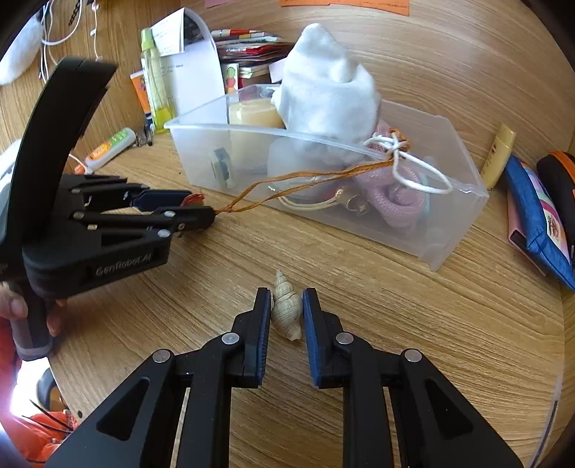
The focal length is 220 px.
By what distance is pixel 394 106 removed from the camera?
0.669 feet

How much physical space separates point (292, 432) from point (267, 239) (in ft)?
0.436

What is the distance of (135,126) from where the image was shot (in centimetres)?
35.9

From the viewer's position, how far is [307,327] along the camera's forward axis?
9.1 cm

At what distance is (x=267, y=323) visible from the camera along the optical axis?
0.291 ft

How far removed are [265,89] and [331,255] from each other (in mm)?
243

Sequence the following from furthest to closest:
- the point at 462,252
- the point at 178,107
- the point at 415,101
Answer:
the point at 178,107
the point at 415,101
the point at 462,252

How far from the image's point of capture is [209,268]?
0.500ft

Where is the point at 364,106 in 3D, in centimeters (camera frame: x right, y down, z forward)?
(4.4, -7.3, 10.8)

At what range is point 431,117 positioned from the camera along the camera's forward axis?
0.189m

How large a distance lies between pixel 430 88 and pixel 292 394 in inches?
15.08

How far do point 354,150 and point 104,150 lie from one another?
40.6cm

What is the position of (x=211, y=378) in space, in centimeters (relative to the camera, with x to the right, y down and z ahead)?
(-2.2, 4.3, 5.4)

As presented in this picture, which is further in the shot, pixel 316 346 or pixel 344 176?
pixel 344 176

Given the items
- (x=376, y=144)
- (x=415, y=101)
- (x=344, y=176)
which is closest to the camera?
(x=376, y=144)

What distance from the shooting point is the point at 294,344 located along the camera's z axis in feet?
0.384

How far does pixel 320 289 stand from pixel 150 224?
0.113m

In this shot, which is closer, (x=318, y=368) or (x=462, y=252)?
(x=318, y=368)

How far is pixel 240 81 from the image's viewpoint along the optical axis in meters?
0.265

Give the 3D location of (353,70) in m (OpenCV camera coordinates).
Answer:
(0.041, -0.100, 0.106)

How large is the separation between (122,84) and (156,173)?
27.3 cm

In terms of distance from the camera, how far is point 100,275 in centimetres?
7.4

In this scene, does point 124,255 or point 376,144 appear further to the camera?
point 376,144
